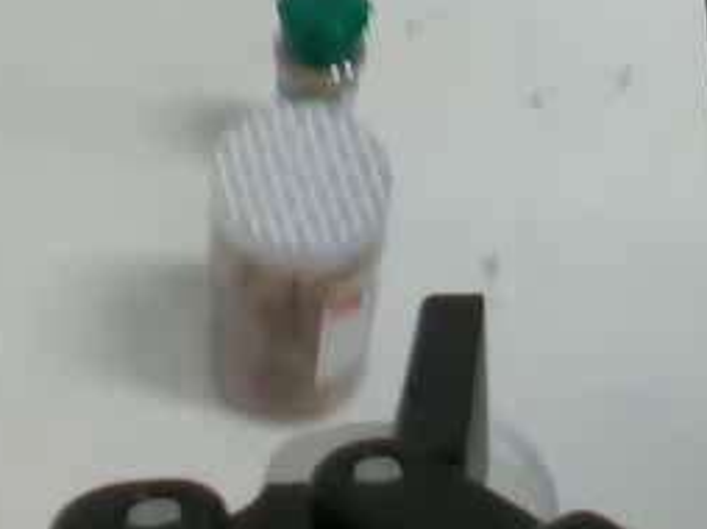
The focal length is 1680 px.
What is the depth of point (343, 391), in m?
0.667
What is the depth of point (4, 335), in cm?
67.1
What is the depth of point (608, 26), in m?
0.842
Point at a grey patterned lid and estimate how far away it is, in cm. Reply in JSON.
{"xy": [299, 174], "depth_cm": 59.6}
